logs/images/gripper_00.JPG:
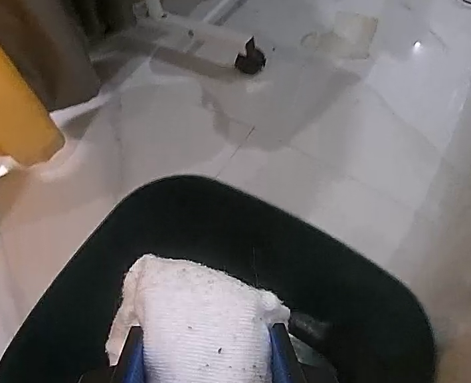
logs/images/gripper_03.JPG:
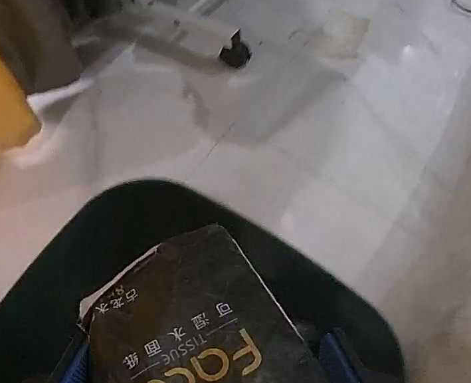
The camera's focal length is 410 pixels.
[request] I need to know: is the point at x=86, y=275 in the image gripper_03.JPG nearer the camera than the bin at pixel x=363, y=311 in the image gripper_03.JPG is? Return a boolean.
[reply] False
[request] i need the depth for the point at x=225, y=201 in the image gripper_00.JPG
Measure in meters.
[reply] It's 0.250 m away.
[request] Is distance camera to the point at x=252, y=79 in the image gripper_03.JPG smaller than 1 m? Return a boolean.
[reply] True
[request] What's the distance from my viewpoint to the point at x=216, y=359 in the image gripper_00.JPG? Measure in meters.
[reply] 0.102 m, roughly.
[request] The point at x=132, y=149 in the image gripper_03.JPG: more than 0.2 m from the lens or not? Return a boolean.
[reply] True
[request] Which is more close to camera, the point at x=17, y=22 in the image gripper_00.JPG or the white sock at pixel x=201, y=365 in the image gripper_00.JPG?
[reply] Closer: the white sock at pixel x=201, y=365 in the image gripper_00.JPG
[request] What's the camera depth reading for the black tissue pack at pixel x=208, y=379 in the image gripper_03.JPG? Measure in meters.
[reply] 0.085 m, roughly.
